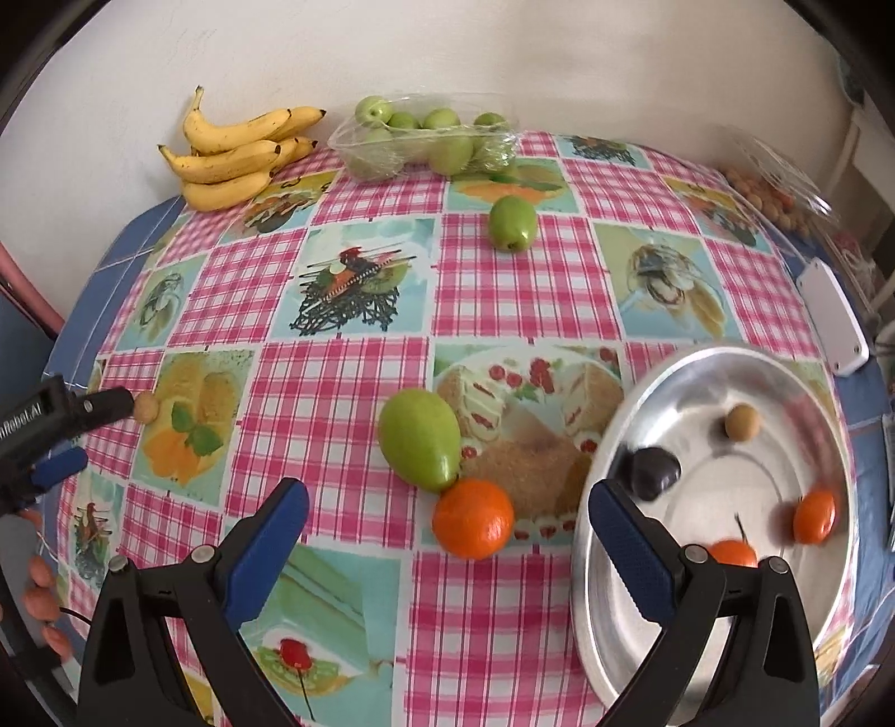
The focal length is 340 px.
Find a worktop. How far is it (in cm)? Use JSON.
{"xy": [345, 401], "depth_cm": 19.7}
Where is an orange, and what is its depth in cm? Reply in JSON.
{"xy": [474, 518], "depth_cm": 13.4}
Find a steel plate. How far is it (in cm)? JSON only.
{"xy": [621, 632], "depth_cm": 12.3}
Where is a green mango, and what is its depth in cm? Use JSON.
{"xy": [420, 445], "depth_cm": 14.8}
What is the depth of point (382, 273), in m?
0.240
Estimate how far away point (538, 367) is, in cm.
19.5
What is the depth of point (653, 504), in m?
0.153
